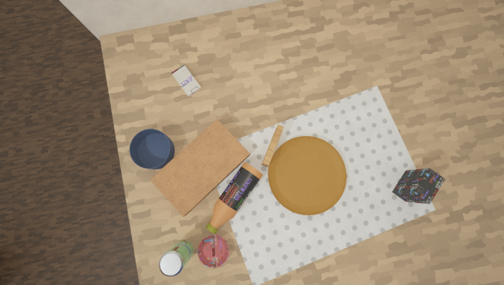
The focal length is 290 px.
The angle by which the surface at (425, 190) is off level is 0°.
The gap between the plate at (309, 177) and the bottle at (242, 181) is 0.6 in.
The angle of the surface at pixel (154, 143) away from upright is 90°.
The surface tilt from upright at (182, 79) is 90°.
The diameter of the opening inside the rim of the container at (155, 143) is 4.0 in.
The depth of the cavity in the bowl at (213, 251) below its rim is 0.7 in.
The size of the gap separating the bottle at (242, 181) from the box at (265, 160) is 0.8 in.
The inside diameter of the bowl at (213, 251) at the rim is 3.0 in.
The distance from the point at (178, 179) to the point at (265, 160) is 9.0 in.
